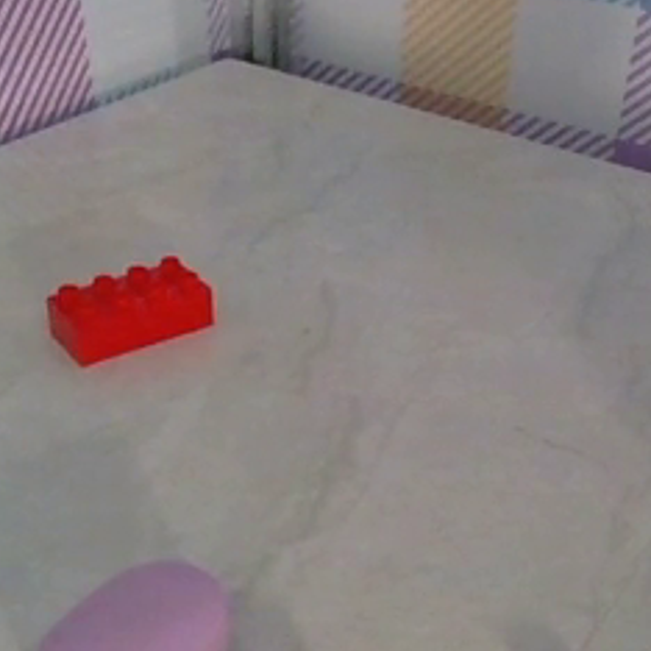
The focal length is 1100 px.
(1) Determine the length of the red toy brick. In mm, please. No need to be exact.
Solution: 67 millimeters
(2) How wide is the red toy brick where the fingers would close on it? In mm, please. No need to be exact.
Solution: 31 millimeters
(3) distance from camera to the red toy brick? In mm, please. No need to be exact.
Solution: 458 millimeters
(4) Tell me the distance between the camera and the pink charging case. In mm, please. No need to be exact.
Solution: 304 millimeters
